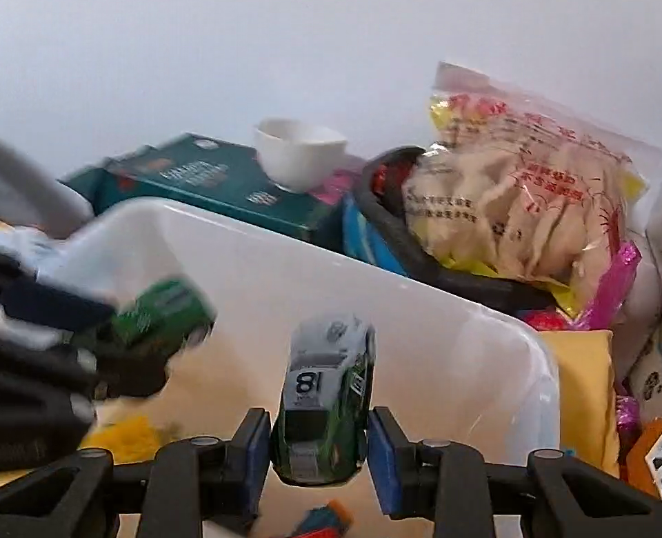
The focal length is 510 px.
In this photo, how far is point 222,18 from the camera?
59.7 cm

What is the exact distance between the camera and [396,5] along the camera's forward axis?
531 millimetres

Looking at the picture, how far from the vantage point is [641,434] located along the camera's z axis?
0.342m

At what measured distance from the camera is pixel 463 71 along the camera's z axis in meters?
0.536

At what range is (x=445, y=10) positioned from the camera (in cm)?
51.7

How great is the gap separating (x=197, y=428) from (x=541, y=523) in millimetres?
307

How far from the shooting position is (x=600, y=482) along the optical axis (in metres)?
0.074

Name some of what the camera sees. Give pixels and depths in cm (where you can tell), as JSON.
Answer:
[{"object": "black basket", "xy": [460, 284]}, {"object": "clear snack bag", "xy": [521, 196]}, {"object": "white bowl", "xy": [301, 152], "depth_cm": 50.7}, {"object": "dark green box", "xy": [214, 185], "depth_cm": 52.5}, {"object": "silver car", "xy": [325, 396], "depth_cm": 13.2}]

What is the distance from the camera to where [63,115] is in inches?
29.01

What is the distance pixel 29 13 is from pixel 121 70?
22.5cm

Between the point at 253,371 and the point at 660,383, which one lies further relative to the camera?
the point at 660,383

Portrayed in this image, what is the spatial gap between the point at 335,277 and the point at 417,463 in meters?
0.195

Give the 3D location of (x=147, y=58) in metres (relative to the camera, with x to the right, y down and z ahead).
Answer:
(-0.255, -0.300, 0.653)

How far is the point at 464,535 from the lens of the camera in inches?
2.49

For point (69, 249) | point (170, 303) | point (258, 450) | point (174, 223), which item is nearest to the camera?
point (258, 450)

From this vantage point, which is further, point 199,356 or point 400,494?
point 199,356

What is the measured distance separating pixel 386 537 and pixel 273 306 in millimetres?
162

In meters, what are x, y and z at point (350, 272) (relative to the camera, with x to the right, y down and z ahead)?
(0.011, 0.002, 0.285)
